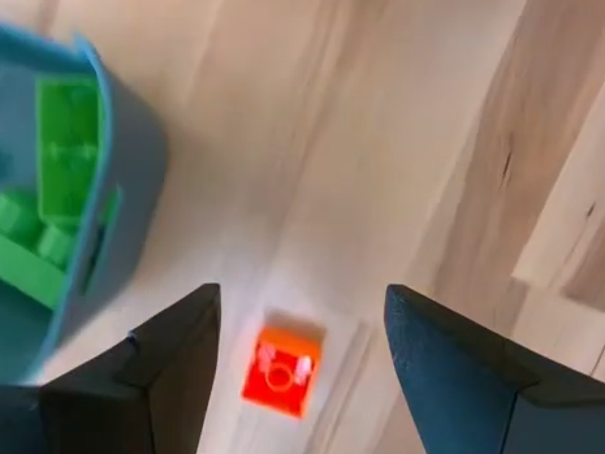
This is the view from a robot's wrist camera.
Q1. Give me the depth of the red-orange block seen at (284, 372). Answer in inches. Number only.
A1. 7.9

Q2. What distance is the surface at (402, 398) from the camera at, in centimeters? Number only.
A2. 21.6

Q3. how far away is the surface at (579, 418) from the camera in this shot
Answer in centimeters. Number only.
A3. 5.1

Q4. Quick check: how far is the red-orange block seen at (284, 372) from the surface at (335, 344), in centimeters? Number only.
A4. 3.2

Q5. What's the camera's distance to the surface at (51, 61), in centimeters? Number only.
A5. 21.1

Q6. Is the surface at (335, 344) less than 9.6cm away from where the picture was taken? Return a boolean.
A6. false

